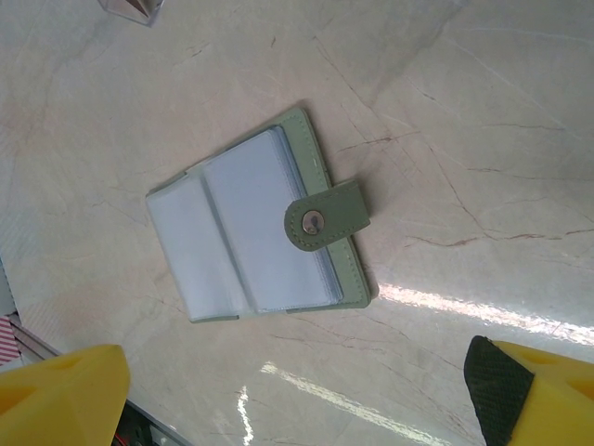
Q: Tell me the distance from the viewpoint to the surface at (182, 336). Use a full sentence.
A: The surface at (182, 336) is at a depth of 30.4 cm.
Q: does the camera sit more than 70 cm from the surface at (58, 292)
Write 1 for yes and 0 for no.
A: 0
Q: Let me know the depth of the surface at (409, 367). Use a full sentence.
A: The distance from the camera to the surface at (409, 367) is 18.3 cm.
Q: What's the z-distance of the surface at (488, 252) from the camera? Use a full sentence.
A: Looking through the camera, the surface at (488, 252) is about 14.7 cm away.
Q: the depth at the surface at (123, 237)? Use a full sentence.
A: The range from the camera to the surface at (123, 237) is 31.8 cm.
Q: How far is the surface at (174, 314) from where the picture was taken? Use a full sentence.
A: The estimated depth of the surface at (174, 314) from the camera is 30.3 cm.
